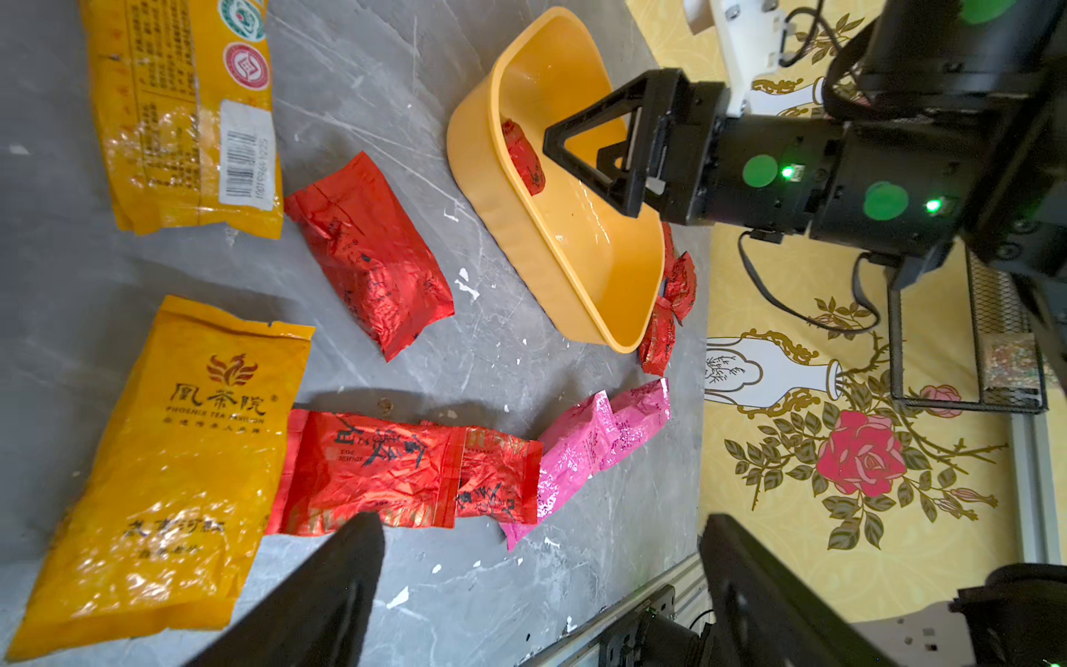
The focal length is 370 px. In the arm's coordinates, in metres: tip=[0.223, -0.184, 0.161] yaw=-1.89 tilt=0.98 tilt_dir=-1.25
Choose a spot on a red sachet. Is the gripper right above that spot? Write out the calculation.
Red sachet: at (375, 260)
Going straight down, the gripper lands at: (317, 442)
Error right in the picture ≈ 0.019 m
Error up in the picture ≈ 0.086 m
Picture right, in the arm's axes = (cos(yaw), sin(yaw)) = (cos(-1.89), sin(-1.89)) = (-0.314, -0.949)
Picture up, in the arm's axes = (-sin(yaw), cos(yaw)) = (0.949, -0.314)
Move = error right × picture right + error up × picture up = 0.019 × (-0.314, -0.949) + 0.086 × (0.949, -0.314) = (0.076, -0.045) m
Goal = tip + move = (0.223, -0.184) + (0.076, -0.045) = (0.299, -0.229) m
Distance to move = √(0.076² + (-0.045)²) = 0.088 m
Lined up (within 0.02 m)? 0.088 ≥ 0.02, so no
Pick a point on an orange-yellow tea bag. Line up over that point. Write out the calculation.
Orange-yellow tea bag: at (157, 538)
Going straight down, the gripper lands at: (317, 442)
Error right in the picture ≈ -0.058 m
Error up in the picture ≈ -0.016 m
Picture right, in the arm's axes = (cos(yaw), sin(yaw)) = (cos(-1.89), sin(-1.89)) = (-0.314, -0.949)
Picture up, in the arm's axes = (-sin(yaw), cos(yaw)) = (0.949, -0.314)
Move = error right × picture right + error up × picture up = -0.058 × (-0.314, -0.949) + (-0.016) × (0.949, -0.314) = (0.003, 0.060) m
Goal = tip + move = (0.223, -0.184) + (0.003, 0.060) = (0.226, -0.124) m
Distance to move = √(0.003² + 0.060²) = 0.060 m
Already lined up (within 0.02 m)? 0.060 ≥ 0.02, so no
